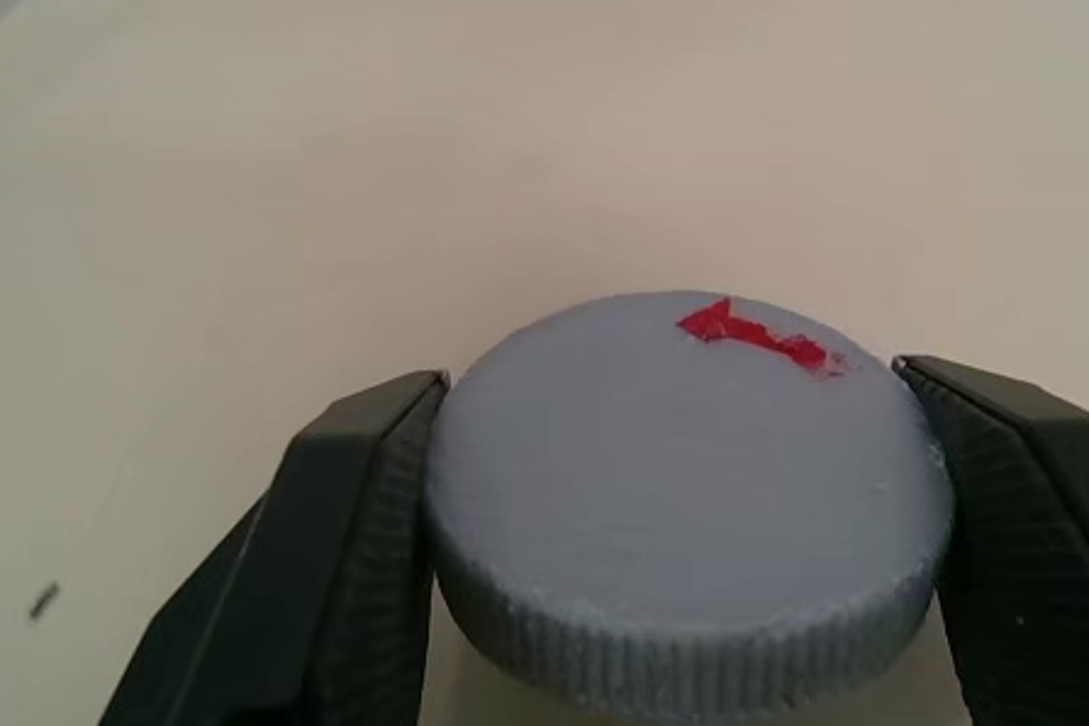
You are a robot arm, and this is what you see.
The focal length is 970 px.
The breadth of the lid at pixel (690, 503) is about four centimetres.
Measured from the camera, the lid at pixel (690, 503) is eight centimetres away.
